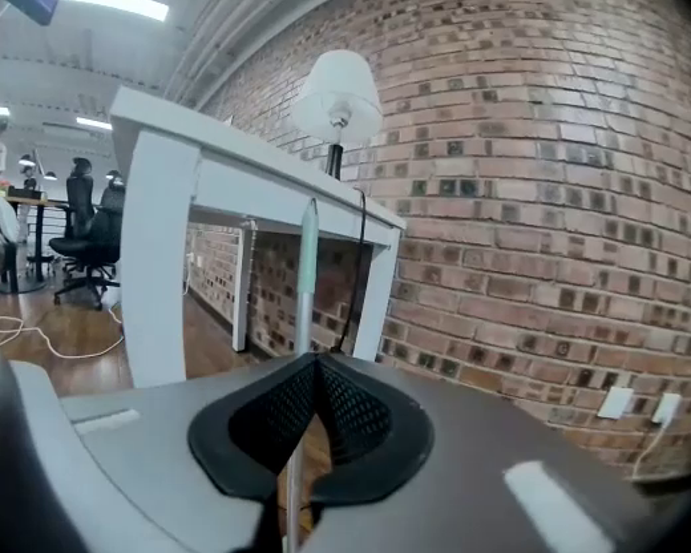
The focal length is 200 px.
Prompt: Report the point-to-point distance between pixel (186, 196) and pixel (152, 136). Give it in cm. Round it. Answer in a sentence.
Response: They're about 5 cm apart.

Prompt: How far does pixel (496, 200) lie from the point of view of this shot? Give it in cm. Round it. Tell me briefly.
Response: Around 44 cm.

Prompt: Find the distance between pixel (186, 196) and the camera. Give it in cm. Round it. Tell me briefly.
Response: Close to 12 cm.

Prompt: In terms of depth, which comes first from the camera: pixel (152, 136) or pixel (318, 301)? Tell me briefly.
Response: Looks like pixel (152, 136).

Prompt: I need the depth offset of pixel (395, 148) relative to pixel (129, 279), please. Give it in cm. Round it. Answer in a sentence.
Response: It's 47 cm deeper.

Prompt: Distance of pixel (226, 150) from the lens? Give it in cm. Round it. Tell me briefly.
Response: Estimated at 13 cm.

Prompt: What's the straight distance from pixel (395, 148) over to pixel (318, 301)? Give it in cm. Round it. Tell me briefly.
Response: Approximately 59 cm.

